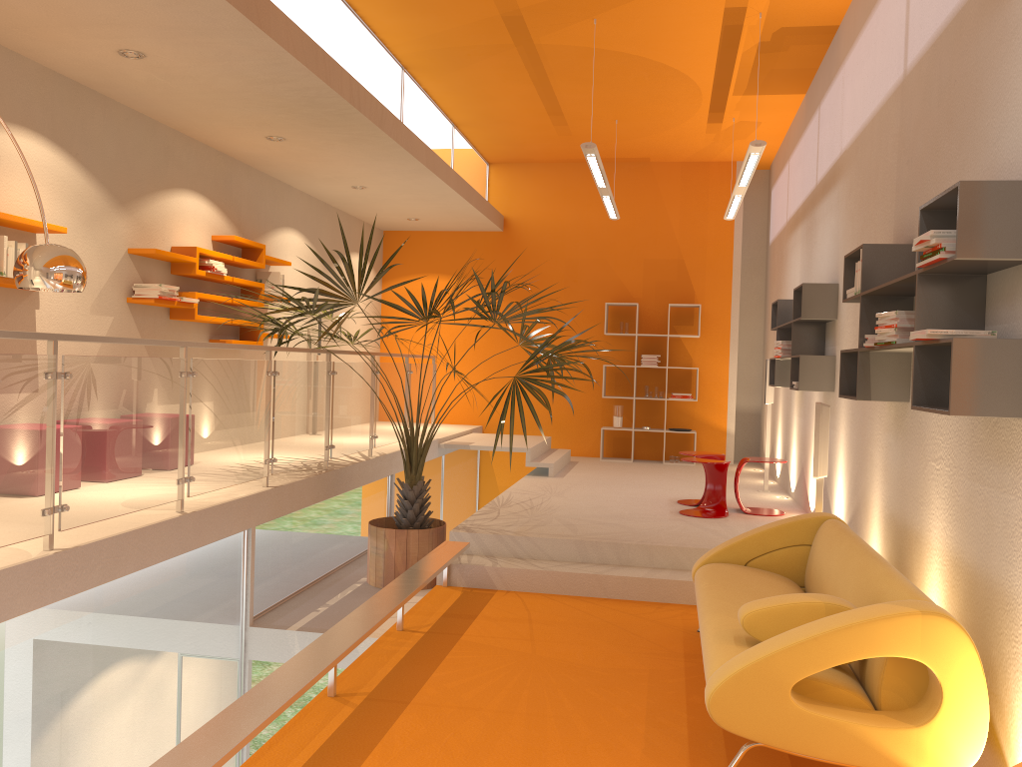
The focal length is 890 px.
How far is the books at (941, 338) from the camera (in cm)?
320.1
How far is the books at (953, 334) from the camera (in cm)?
321.3
